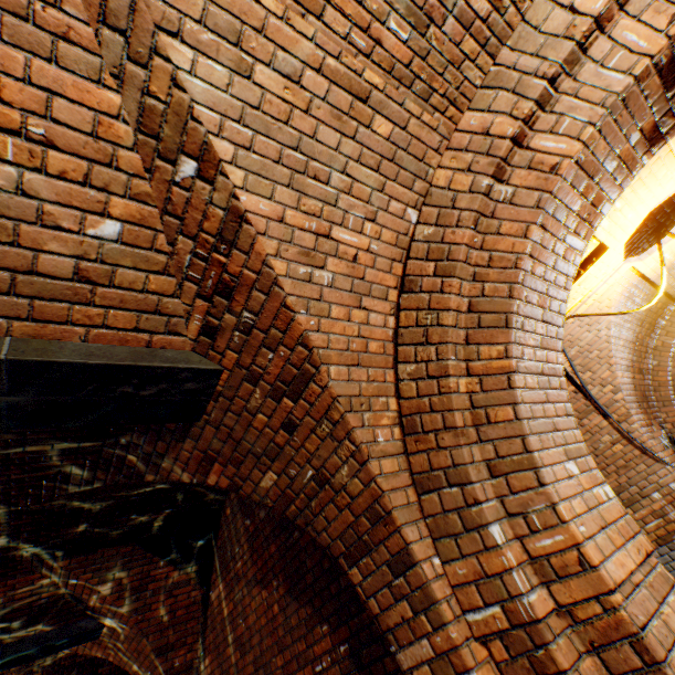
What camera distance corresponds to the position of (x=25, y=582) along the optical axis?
12.8 feet

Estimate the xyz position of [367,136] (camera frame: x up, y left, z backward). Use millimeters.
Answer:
(1155, -170, -2028)

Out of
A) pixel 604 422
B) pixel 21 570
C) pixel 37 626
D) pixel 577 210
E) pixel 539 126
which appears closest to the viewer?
pixel 539 126

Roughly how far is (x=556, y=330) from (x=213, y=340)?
220cm

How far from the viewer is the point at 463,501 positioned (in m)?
1.91

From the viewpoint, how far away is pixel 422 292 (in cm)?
226

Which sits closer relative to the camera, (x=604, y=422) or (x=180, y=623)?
(x=180, y=623)

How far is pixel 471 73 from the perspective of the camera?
2.11 meters

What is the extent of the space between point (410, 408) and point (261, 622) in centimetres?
313

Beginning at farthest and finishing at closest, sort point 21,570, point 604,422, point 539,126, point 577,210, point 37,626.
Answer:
1. point 604,422
2. point 37,626
3. point 21,570
4. point 577,210
5. point 539,126

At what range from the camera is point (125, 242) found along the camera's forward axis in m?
1.78

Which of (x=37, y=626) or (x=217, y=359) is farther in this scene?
(x=37, y=626)

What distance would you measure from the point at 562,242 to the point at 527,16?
1215mm

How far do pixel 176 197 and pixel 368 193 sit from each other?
3.59 feet

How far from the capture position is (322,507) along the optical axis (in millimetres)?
2364

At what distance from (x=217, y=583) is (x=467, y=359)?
4623 mm

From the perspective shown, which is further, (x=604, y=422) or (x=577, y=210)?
(x=604, y=422)

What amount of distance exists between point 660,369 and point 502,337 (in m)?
6.45

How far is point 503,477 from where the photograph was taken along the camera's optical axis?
1.89 meters

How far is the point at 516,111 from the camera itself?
1900 millimetres

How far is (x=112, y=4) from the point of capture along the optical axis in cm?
132

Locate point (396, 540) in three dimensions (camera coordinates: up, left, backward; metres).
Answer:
(-1.15, -0.33, -2.01)

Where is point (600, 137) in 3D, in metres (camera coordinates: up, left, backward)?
(1.02, -1.34, -1.81)
